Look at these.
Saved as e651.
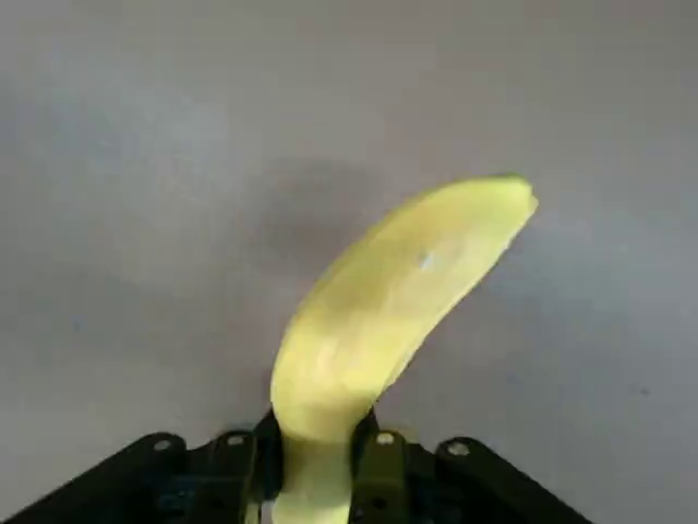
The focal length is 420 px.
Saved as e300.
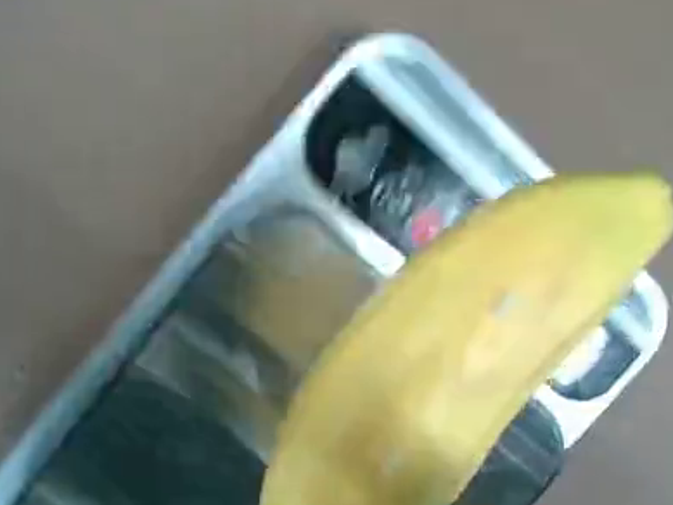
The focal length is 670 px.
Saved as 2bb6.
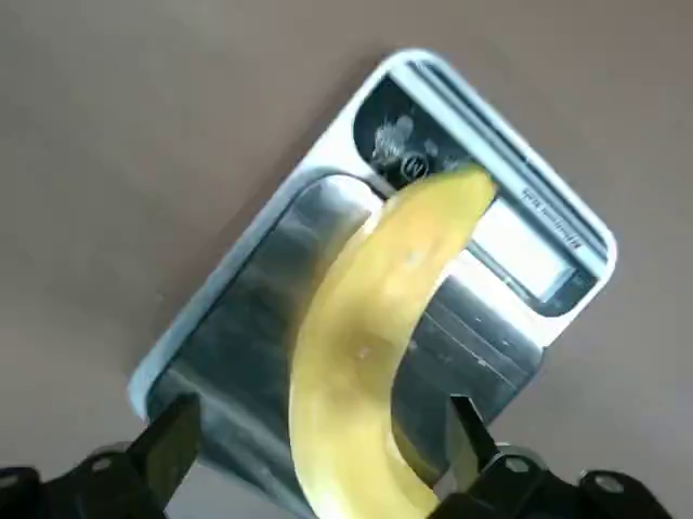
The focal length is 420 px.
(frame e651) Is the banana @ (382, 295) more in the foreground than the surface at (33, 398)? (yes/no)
yes
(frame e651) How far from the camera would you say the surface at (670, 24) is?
213 mm
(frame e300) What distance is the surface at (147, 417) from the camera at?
198 mm
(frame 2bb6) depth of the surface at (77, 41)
174 mm
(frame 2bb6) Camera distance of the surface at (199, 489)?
228 mm
